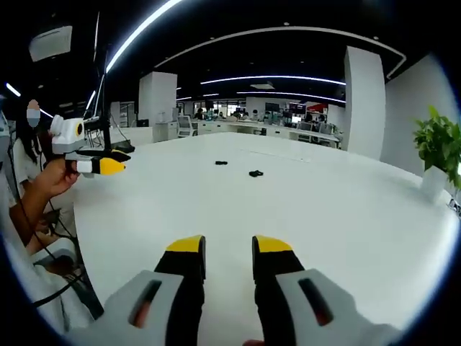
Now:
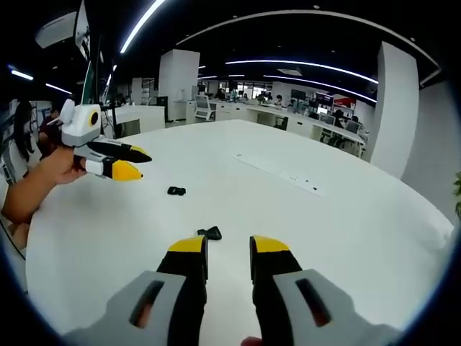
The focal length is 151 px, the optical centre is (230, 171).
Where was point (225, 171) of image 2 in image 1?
[243, 155]
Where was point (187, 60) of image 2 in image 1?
[166, 82]
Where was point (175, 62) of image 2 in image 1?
[154, 84]
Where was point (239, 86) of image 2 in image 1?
[214, 105]
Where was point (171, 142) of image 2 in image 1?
[189, 145]
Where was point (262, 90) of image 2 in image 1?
[236, 107]
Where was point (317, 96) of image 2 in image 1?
[290, 106]
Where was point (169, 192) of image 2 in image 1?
[216, 163]
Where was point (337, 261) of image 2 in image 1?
[327, 181]
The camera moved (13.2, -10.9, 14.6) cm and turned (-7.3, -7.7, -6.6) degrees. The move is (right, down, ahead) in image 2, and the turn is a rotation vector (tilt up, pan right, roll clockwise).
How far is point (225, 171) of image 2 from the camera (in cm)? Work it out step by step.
Same point in image 1: (243, 155)
Lens distortion: small
Without the rotation = (243, 155) rotated by (7.3, 7.7, 6.6) degrees = (267, 137)
Parallax in x = 267 - 225 = 42 px
Pixels from centre = 267 - 230 = 37 px
Depth = (focal length * move right - pixels from centre * move ahead) / parallax = (151 * 13.2 - 37 * 14.6) / 42 = (1993.2 - 540.2) / 42 = 1453 / 42 = 34.6 cm
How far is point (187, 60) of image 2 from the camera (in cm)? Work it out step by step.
Same point in image 1: (166, 82)
Lens distortion: too large to triangulate
Depth: about 369.8 cm
